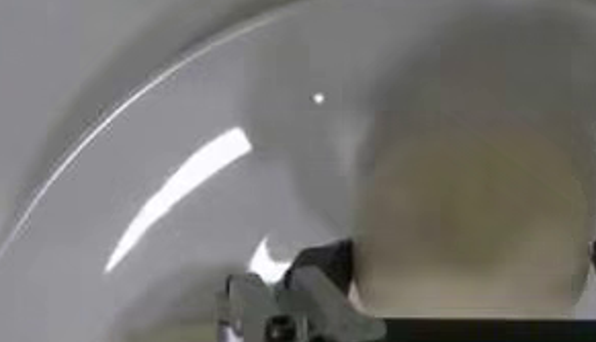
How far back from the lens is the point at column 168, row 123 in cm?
23.2 centimeters
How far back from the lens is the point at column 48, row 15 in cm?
25.8 centimeters
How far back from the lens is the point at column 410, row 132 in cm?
22.6 centimeters
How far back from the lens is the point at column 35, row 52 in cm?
26.0 centimeters
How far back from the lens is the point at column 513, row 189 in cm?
22.8 centimeters
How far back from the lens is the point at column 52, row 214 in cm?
23.9 centimeters
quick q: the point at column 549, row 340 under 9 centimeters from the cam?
no
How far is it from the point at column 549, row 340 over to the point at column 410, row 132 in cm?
9.3 centimeters
